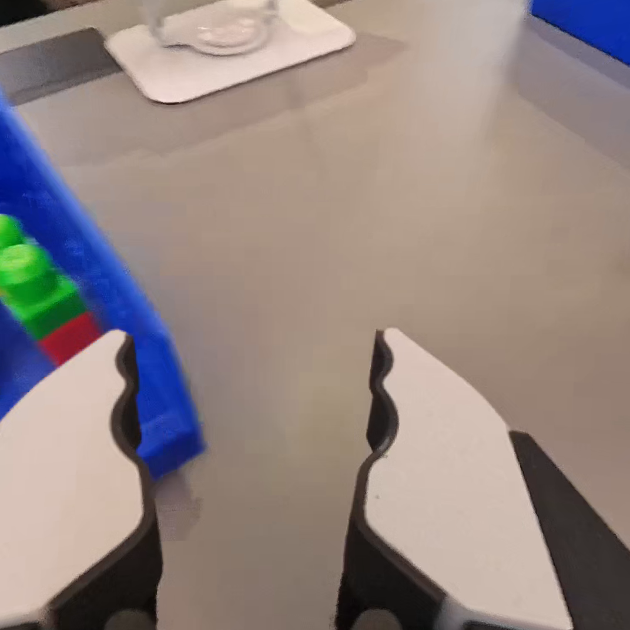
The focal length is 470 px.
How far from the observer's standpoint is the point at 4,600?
5.3 cm

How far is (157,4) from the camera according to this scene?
45.7cm

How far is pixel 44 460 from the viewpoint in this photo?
7.5 centimetres

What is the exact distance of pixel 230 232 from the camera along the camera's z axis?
347 mm

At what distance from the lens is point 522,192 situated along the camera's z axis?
15.12 inches

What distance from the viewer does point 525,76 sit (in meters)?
0.490

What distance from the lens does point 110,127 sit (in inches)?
16.82

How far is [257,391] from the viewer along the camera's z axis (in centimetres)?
26.6

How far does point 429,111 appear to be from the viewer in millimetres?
450
